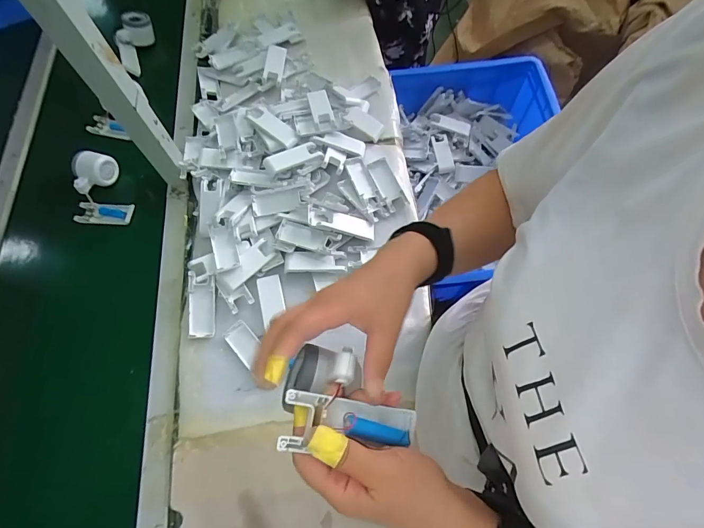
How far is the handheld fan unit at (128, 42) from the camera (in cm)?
83.2
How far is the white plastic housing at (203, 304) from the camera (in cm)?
62.3
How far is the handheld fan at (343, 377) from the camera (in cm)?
31.0
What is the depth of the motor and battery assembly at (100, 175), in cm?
69.9
